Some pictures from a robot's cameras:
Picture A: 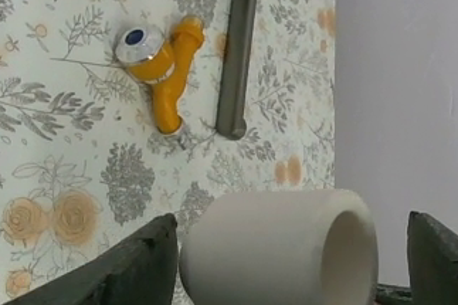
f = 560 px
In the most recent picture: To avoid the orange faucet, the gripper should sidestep right.
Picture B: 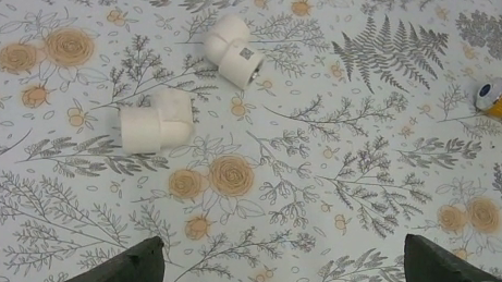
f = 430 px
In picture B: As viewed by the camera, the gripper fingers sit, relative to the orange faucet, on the left.
